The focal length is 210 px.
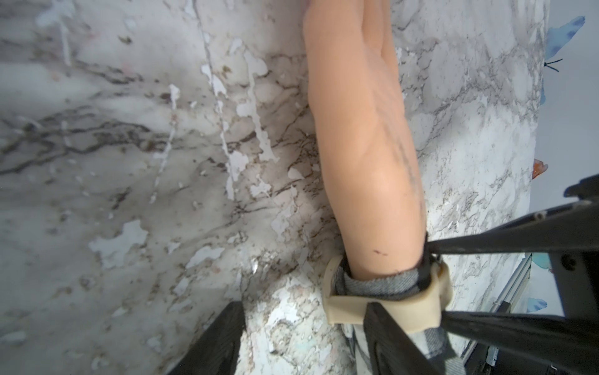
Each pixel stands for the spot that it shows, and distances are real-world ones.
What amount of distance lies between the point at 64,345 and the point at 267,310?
73mm

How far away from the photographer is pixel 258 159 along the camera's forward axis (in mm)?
98

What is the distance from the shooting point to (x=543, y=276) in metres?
0.490

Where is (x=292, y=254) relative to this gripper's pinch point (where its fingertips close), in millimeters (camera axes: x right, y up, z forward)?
(-5, 18, 18)

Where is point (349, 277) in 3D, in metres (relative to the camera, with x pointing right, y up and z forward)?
(0.023, -0.038, 0.099)

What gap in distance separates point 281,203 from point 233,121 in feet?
0.139

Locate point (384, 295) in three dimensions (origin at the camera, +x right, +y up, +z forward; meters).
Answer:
(0.036, -0.042, 0.090)

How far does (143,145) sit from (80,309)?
55 millimetres

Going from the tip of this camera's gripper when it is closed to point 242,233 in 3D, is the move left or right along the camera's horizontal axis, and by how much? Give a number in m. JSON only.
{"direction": "left", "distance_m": 0.027}

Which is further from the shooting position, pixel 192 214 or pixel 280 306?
pixel 280 306

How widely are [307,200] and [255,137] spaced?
0.042m

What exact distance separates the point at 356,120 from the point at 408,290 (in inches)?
2.73

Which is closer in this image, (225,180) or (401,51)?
(225,180)

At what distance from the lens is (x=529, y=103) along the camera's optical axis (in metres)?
0.357

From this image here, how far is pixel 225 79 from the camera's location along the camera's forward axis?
86 mm

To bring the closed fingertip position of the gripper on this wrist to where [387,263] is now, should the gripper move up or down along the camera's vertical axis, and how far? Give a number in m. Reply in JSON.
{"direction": "up", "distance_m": 0.022}

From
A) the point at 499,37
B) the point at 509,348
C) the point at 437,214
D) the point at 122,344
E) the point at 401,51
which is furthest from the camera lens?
the point at 499,37

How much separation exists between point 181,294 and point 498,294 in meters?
0.505

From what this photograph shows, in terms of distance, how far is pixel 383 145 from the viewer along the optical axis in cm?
7.5

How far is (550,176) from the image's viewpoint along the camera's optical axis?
0.458 metres

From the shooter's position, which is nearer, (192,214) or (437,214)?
(192,214)

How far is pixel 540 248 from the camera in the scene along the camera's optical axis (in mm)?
95

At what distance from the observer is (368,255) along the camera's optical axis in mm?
87

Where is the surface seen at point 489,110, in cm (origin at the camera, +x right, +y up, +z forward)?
(22.8, 9.2, 25.5)

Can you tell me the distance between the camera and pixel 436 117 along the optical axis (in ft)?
0.609

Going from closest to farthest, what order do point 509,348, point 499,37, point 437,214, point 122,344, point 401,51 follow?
1. point 122,344
2. point 509,348
3. point 401,51
4. point 437,214
5. point 499,37

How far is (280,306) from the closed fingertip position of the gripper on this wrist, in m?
0.022
